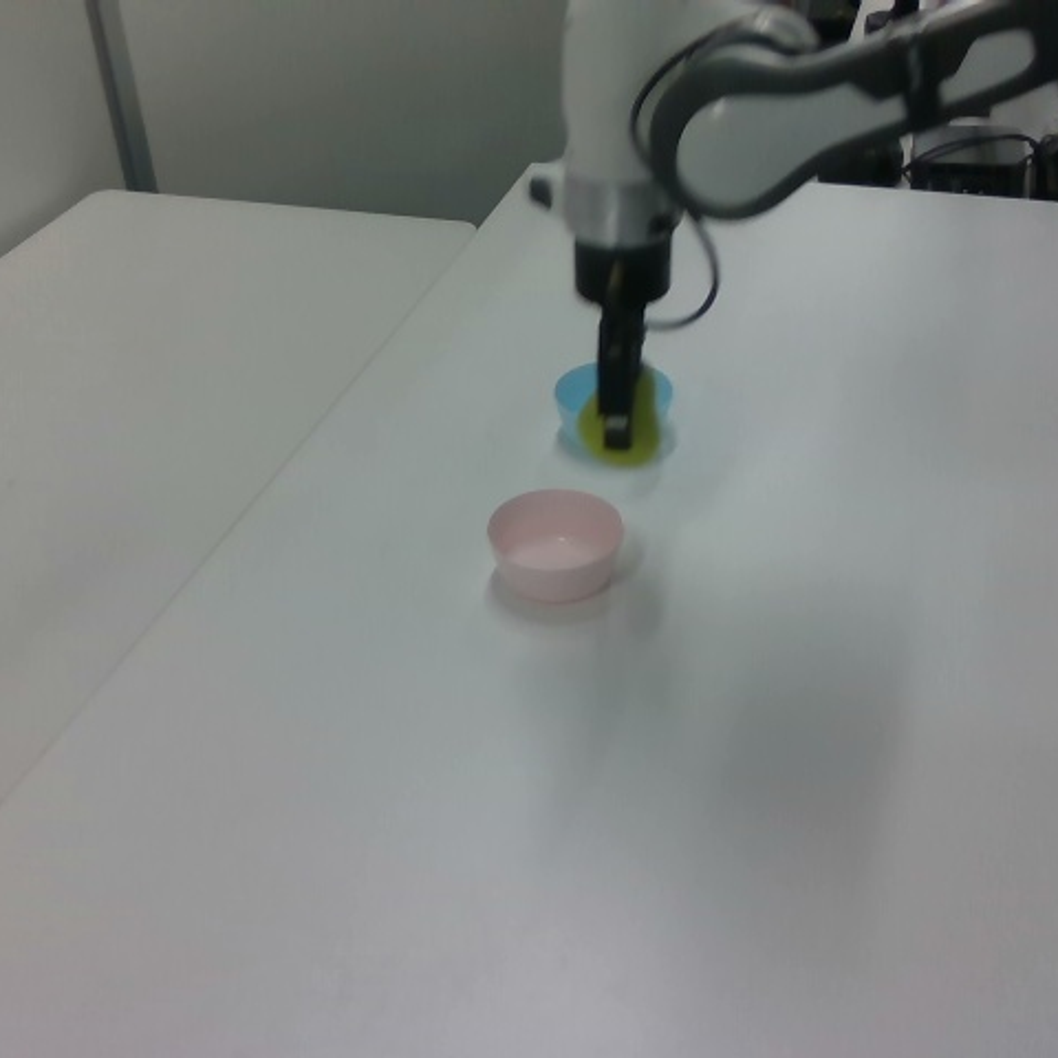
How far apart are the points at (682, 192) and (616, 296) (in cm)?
15.0
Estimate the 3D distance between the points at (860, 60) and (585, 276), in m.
0.275
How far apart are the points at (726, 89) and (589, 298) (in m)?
0.233
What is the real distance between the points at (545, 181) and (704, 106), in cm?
21.2
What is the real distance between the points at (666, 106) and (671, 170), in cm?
3.9
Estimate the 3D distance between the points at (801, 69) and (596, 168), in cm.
17.9
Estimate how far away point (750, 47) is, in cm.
84.4
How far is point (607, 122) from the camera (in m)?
0.921
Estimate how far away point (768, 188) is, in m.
0.836
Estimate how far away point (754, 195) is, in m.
0.839
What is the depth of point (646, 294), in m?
1.004
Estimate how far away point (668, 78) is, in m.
0.908
